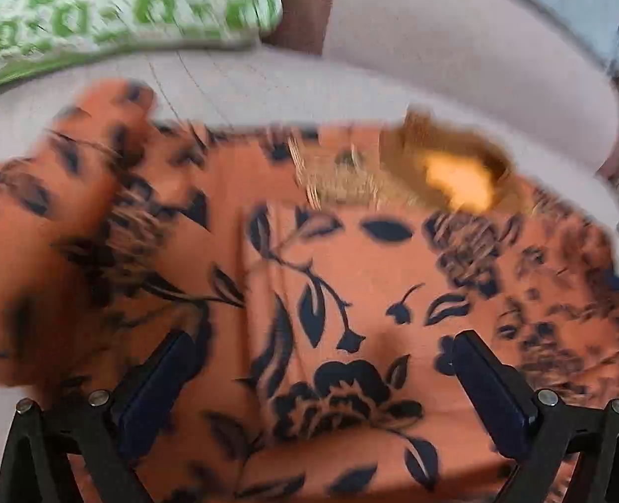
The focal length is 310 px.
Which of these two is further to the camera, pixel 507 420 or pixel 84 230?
pixel 84 230

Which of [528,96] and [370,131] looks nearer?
[370,131]

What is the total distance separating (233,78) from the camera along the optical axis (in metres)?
0.279

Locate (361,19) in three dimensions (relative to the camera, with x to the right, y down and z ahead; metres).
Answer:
(0.068, -0.320, 0.325)

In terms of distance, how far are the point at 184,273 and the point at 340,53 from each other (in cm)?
38.2

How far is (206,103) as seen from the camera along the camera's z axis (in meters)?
0.242

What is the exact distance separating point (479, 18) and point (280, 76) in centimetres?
32.7

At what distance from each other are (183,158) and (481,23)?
1.515 ft

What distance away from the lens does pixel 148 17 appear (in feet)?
0.703

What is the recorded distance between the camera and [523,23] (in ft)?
0.971

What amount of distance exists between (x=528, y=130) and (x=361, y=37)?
13.27 inches

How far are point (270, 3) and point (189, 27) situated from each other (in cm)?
9.6

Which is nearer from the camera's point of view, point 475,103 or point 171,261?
point 171,261

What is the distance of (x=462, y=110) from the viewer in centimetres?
39.1

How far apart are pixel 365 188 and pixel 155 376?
0.172m

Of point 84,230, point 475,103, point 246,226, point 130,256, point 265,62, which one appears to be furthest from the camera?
point 475,103

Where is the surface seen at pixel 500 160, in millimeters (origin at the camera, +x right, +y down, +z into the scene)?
(180, -86, 238)

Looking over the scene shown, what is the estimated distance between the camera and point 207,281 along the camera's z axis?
0.476 ft

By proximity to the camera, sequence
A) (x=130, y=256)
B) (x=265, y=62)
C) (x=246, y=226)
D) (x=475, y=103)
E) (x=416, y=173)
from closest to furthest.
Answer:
(x=130, y=256) < (x=246, y=226) < (x=416, y=173) < (x=265, y=62) < (x=475, y=103)

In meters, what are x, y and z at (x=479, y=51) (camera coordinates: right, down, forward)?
(0.256, -0.305, 0.334)

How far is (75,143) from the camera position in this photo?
0.338ft

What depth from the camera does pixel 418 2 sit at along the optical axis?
0.300m

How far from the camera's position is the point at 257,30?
0.888 ft
